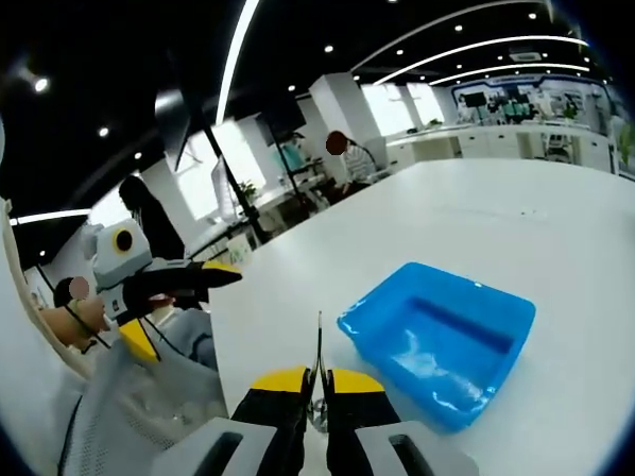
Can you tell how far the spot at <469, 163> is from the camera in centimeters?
75.8
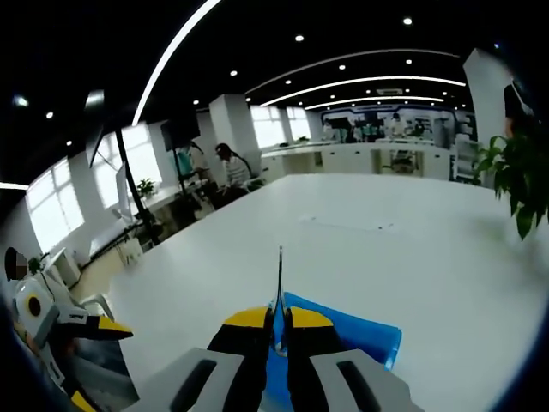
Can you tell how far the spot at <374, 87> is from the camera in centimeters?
381.6
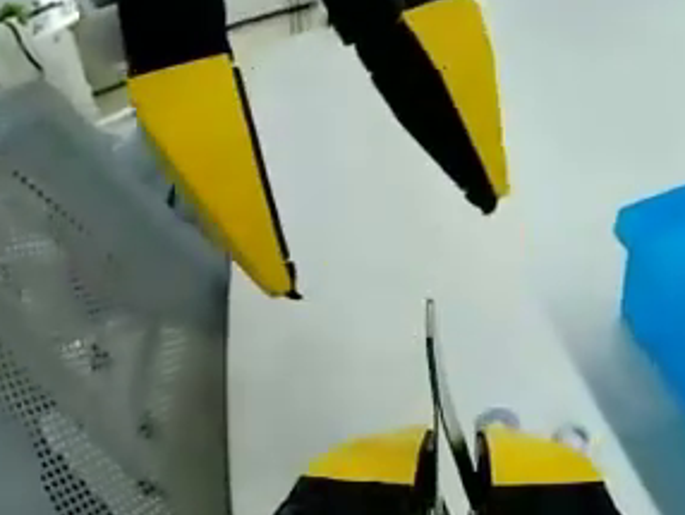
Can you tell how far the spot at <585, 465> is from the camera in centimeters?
8.3
